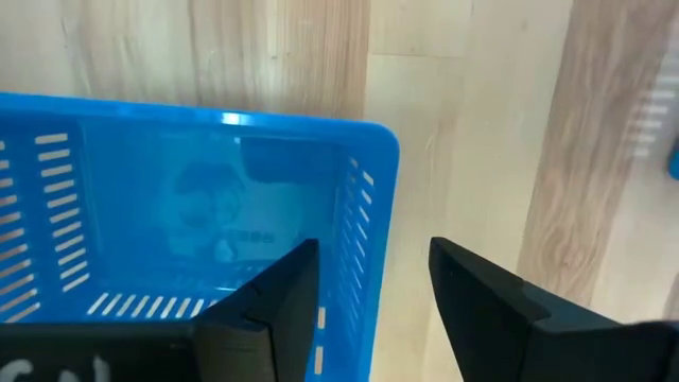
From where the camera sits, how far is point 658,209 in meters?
0.177

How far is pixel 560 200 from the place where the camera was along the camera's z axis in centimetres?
17.5

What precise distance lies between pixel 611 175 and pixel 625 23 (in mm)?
70

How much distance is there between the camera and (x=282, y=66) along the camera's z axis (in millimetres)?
154

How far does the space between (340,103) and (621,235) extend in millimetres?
164

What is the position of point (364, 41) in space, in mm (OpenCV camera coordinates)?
(9, -67, 151)

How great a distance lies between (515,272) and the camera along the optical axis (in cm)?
18.7

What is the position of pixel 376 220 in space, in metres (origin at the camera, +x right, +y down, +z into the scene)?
(0.011, 0.008, 0.113)

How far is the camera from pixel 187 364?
36mm

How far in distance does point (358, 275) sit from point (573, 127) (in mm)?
126

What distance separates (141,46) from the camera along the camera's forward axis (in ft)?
0.493

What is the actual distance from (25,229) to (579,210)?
257 mm

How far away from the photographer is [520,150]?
16.7 centimetres

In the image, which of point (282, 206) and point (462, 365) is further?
point (282, 206)

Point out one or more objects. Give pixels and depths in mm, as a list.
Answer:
- blue basket [191,212]: 173 mm

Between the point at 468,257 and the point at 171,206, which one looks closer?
the point at 468,257

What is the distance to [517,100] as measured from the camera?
0.160m
